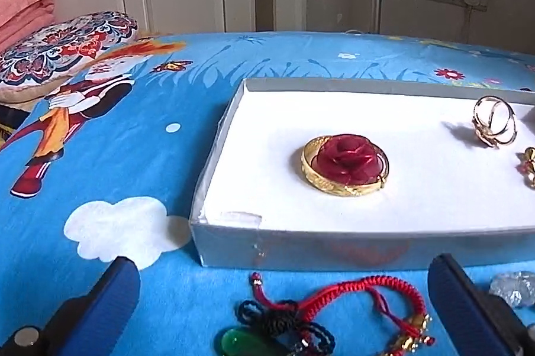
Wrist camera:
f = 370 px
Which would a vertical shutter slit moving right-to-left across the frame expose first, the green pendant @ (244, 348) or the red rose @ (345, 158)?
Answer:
The red rose.
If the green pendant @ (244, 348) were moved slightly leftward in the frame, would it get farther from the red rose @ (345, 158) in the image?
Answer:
Yes.
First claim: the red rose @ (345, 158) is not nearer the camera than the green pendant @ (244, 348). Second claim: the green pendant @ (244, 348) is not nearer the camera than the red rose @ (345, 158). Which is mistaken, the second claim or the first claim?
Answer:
The second claim.
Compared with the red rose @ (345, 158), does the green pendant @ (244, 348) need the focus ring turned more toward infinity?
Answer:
No.
